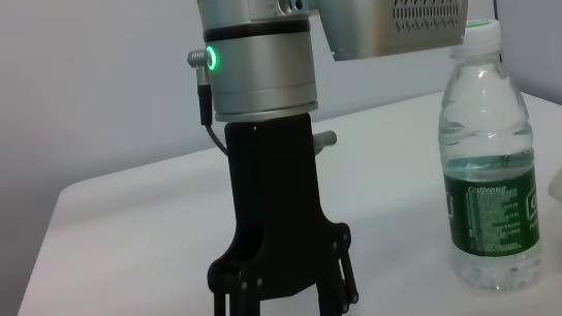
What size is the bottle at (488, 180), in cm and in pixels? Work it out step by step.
Physical span ≈ 17.8 cm
Edge pixels: (477, 21), (497, 291)
Span in pixels = √((497 - 477)² + (291 - 21)²) = 271 px
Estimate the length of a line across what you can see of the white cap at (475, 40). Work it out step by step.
Physical span ≈ 2.2 cm
Edge pixels: (473, 20), (478, 55)
Span in pixels = √((478 - 473)² + (55 - 20)²) = 35 px
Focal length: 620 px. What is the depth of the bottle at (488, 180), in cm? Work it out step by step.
Distance from the camera = focal length · physical span / span in pixels = 620 · 17.8 / 271 = 40.7 cm
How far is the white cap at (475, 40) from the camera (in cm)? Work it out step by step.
Distance from the camera = focal length · physical span / span in pixels = 620 · 2.2 / 35 = 39.0 cm
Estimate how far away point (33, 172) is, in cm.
78.9
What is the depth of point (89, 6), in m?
0.757
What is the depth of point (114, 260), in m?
0.554
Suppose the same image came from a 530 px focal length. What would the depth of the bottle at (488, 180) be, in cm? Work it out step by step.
Distance from the camera = focal length · physical span / span in pixels = 530 · 17.8 / 271 = 34.8 cm
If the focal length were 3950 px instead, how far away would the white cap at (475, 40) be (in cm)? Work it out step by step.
Distance from the camera = focal length · physical span / span in pixels = 3950 · 2.2 / 35 = 248.3 cm
